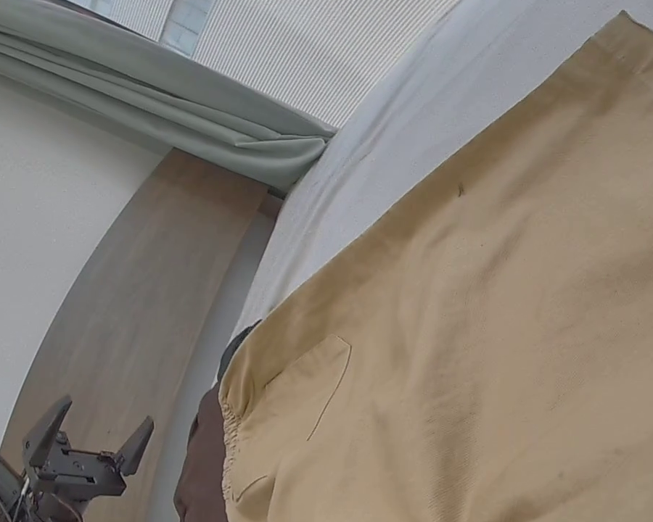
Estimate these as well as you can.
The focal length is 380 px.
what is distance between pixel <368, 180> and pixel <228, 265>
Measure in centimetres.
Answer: About 84.3 cm.
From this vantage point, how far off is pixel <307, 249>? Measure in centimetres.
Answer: About 64.9 cm.
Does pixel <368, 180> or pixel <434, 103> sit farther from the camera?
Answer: Pixel <368, 180>.
